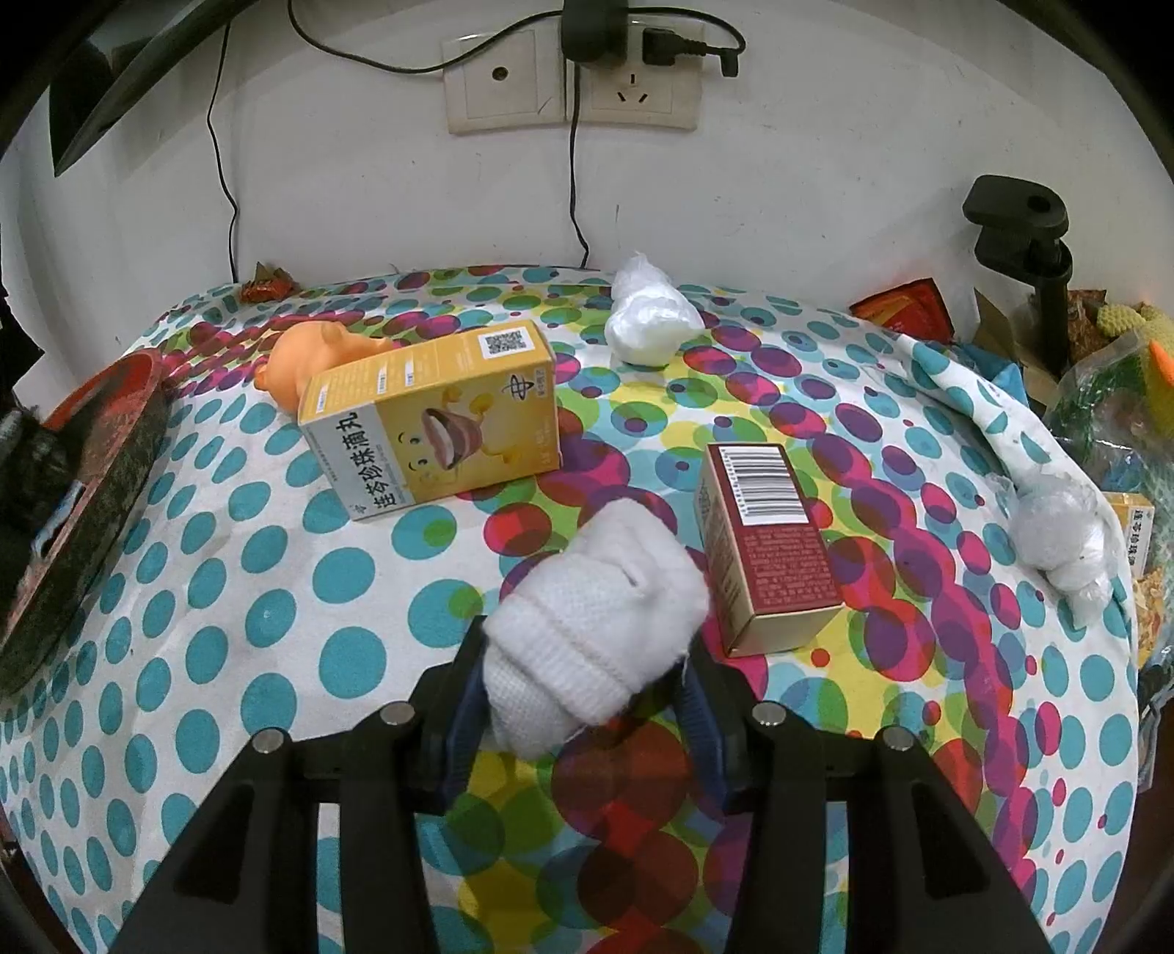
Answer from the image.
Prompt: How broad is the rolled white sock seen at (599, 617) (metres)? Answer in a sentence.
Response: The breadth of the rolled white sock seen at (599, 617) is about 0.033 metres.

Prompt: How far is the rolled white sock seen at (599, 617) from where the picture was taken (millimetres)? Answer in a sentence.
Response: The range from the camera to the rolled white sock seen at (599, 617) is 85 millimetres.

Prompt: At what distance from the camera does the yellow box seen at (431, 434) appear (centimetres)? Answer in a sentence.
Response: Relative to the camera, the yellow box seen at (431, 434) sits at a depth of 14.0 centimetres.

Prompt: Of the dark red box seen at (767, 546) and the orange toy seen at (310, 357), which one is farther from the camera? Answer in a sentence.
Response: Measured from the camera, the farther of the orange toy seen at (310, 357) and the dark red box seen at (767, 546) is the orange toy.

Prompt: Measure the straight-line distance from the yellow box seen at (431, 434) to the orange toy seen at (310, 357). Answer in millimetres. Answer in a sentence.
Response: The distance of the yellow box seen at (431, 434) from the orange toy seen at (310, 357) is about 83 millimetres.

